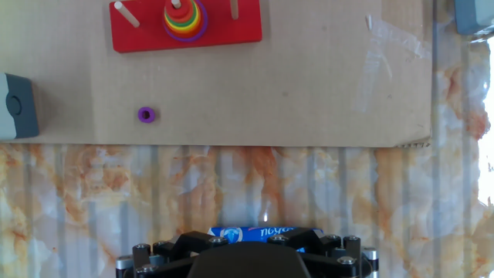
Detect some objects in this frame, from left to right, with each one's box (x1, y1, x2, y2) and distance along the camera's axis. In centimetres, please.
- purple ring: [138, 107, 155, 124]; 43.1 cm
- red ring stacking toy: [164, 0, 208, 42]; 38.8 cm

